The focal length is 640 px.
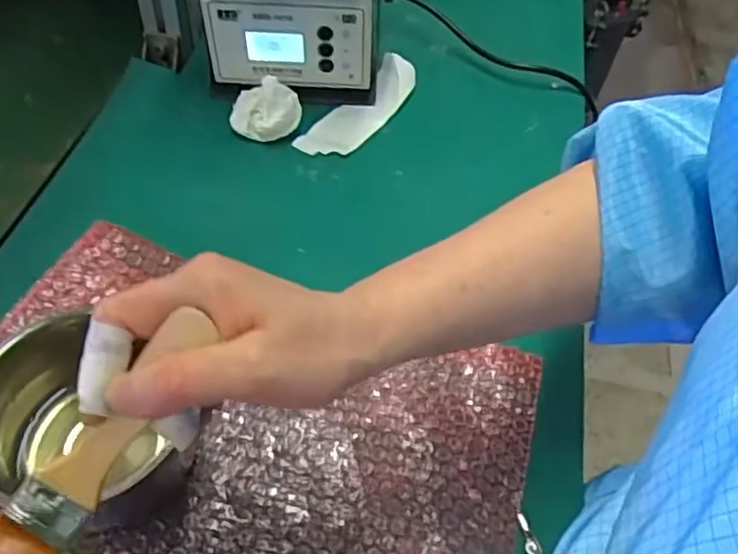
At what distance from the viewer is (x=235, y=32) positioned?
0.58m

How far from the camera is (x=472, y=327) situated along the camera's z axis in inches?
11.63

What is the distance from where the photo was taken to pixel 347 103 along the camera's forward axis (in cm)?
64.1

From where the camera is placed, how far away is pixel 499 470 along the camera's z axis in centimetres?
40.1

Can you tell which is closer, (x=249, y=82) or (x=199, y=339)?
(x=199, y=339)

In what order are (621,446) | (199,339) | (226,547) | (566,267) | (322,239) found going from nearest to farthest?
(199,339)
(566,267)
(226,547)
(322,239)
(621,446)

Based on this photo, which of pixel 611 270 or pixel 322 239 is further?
pixel 322 239

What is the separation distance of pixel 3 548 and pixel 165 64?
526 millimetres

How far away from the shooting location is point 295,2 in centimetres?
55.0

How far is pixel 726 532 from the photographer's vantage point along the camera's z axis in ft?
0.53

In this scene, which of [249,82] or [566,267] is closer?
[566,267]

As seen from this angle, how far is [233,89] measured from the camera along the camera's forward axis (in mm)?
622

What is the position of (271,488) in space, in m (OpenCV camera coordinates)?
(-0.060, 0.129, 0.393)

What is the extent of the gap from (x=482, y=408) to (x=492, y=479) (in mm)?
49

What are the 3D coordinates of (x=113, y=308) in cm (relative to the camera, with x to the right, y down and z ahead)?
(-9.5, 1.2, 23.7)

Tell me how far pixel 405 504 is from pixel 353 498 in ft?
0.10

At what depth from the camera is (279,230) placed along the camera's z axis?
57.1 cm

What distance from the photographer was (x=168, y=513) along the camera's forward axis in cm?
37.9

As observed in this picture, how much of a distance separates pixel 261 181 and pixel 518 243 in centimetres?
32.2

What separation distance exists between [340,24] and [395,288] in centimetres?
37.5

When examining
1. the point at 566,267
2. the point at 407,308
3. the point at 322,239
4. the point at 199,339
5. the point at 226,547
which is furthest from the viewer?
the point at 322,239

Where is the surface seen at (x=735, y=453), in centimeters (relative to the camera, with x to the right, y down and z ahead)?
(9.7, 4.7, 16.9)

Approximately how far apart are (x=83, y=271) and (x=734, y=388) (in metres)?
0.41
